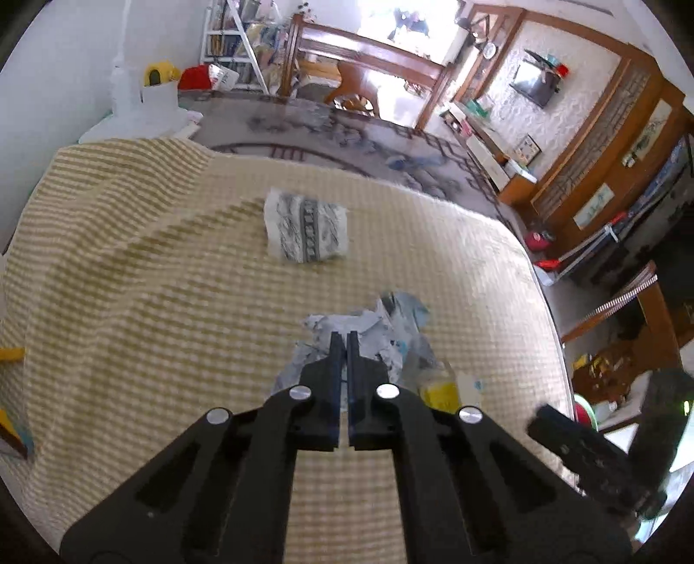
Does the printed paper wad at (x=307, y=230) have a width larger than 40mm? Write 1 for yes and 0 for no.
1
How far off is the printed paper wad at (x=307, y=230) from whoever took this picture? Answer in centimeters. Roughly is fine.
25cm
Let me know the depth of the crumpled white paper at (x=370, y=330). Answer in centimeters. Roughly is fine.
18cm
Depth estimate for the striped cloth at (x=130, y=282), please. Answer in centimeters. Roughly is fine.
19cm
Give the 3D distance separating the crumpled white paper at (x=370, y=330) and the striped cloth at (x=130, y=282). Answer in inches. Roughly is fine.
9in
